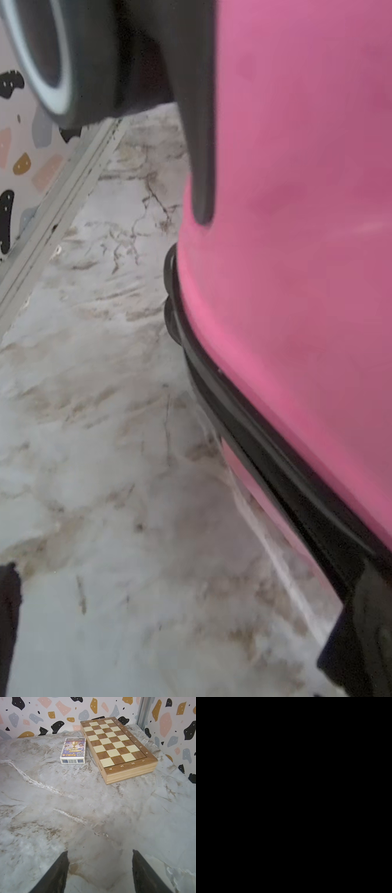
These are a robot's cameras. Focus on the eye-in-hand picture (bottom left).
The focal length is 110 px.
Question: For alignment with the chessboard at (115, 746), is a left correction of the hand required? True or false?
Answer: False.

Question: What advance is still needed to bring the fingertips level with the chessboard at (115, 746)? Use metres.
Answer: 0.230

